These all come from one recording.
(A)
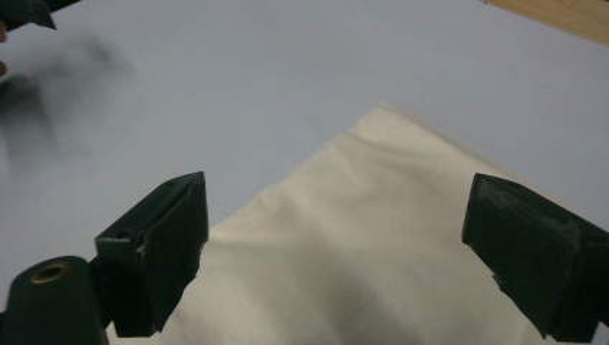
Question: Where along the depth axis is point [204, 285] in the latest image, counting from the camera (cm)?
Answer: 18.0cm

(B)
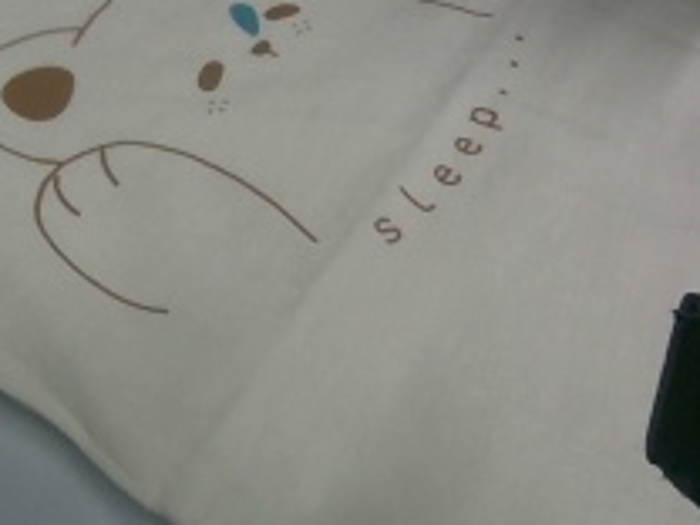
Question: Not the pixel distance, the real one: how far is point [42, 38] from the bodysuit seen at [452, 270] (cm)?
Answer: 14.4cm

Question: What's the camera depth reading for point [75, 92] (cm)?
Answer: 20.7cm

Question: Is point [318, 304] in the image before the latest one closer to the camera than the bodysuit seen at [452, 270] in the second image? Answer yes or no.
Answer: yes

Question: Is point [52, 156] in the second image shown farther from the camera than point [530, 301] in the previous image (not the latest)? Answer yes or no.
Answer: yes

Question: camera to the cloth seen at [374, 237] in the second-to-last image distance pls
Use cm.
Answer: 18.1cm

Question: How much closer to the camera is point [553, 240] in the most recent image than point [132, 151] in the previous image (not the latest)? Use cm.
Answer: 4.4cm

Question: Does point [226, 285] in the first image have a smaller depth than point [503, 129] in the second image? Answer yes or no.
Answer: yes

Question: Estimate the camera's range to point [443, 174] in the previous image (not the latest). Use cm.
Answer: 19.7cm

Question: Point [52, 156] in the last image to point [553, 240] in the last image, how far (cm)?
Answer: 13.6cm

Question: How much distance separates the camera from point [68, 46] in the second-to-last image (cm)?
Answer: 35.7cm

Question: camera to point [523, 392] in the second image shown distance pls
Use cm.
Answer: 17.3cm

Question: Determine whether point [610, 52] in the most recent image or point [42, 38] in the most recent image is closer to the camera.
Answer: point [42, 38] in the most recent image

